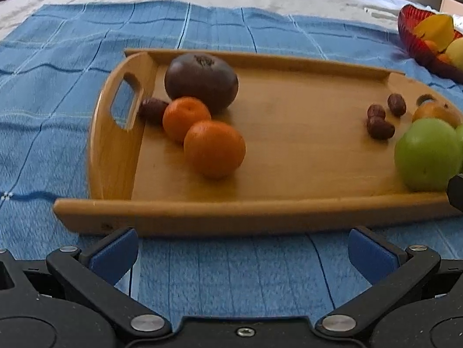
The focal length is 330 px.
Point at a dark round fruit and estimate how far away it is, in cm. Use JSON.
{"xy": [201, 82], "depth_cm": 27.1}
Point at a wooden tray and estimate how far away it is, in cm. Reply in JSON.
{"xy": [291, 145], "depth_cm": 27.7}
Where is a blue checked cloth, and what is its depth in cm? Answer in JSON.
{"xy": [7, 136], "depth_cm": 24.2}
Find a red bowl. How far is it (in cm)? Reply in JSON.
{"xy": [415, 47], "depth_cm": 55.0}
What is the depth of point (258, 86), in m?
0.358
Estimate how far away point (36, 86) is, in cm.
31.5
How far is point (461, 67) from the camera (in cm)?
51.3
